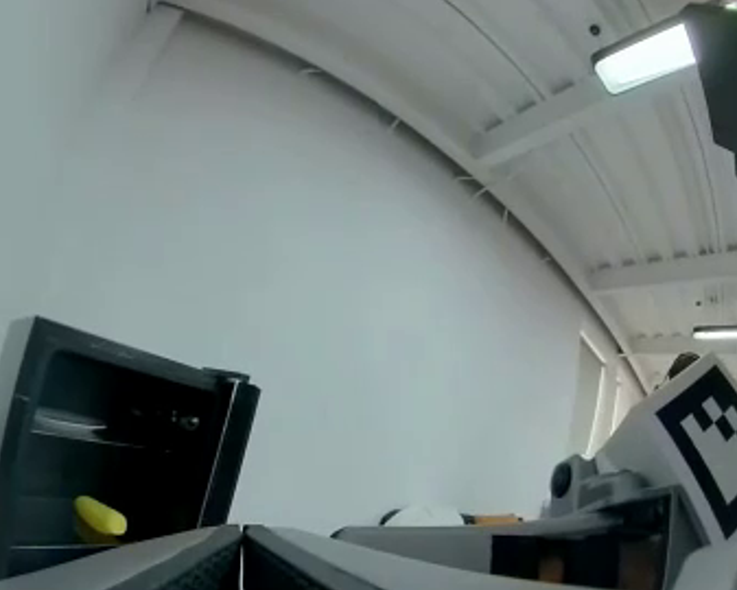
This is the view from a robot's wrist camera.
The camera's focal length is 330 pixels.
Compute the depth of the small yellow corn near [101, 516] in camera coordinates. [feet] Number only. 1.3
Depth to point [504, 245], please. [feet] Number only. 8.5
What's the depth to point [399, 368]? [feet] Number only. 5.6
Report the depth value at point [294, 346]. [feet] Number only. 4.4
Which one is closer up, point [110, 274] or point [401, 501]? point [110, 274]
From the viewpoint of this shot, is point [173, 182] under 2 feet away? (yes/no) No
